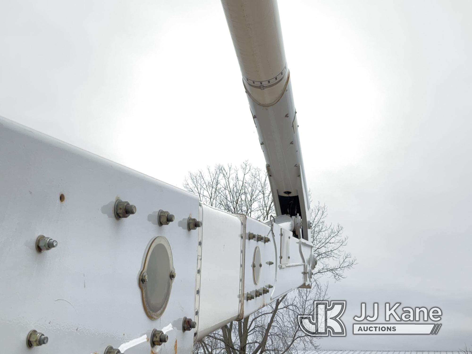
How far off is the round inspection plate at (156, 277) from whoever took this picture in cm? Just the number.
114.7

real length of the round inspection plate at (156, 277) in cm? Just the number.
14.5

